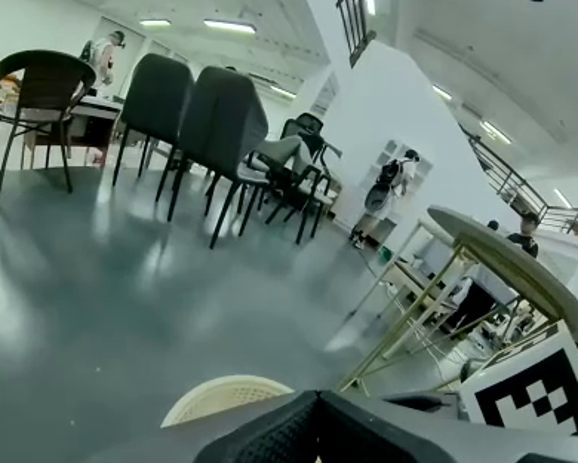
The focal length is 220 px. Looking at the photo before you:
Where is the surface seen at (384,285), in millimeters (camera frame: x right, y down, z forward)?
(1018, 553, 2211)

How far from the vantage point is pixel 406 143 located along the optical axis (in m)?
4.004

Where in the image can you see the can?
(218, 395)

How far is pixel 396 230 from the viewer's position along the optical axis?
13.872ft

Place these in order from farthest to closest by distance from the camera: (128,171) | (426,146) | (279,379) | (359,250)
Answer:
(426,146)
(359,250)
(128,171)
(279,379)

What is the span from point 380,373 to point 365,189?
389.0 centimetres

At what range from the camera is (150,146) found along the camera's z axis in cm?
231.3

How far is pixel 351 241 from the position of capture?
354.7 centimetres

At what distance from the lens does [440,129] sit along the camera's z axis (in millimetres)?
3776

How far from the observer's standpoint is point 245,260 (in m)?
1.319

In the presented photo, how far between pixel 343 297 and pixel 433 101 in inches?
177.40

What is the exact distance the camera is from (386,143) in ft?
13.574

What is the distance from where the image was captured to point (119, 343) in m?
0.525

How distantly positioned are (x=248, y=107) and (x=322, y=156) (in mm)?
2656

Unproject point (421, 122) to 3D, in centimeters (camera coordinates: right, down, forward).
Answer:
(245.7, -222.0, 387.9)

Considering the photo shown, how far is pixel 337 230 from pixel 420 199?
6.141 ft

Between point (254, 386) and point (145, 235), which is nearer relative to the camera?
point (254, 386)

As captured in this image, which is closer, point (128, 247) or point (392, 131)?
point (128, 247)
